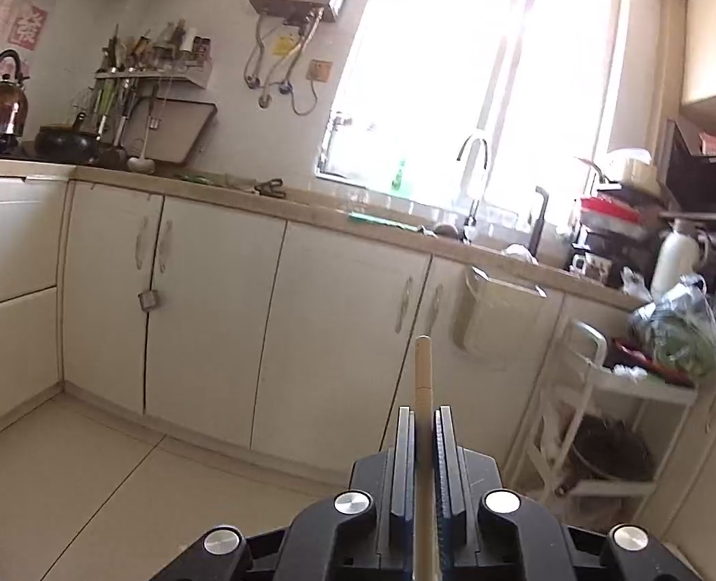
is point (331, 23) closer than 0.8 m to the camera no
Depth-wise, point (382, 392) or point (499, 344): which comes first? point (499, 344)
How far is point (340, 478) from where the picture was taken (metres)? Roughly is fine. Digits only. 1.16
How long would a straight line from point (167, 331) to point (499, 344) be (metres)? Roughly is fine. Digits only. 0.90
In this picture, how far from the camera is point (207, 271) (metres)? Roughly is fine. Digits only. 1.08
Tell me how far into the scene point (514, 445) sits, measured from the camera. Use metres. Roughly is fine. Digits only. 1.08
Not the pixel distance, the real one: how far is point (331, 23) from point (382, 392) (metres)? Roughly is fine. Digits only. 1.40
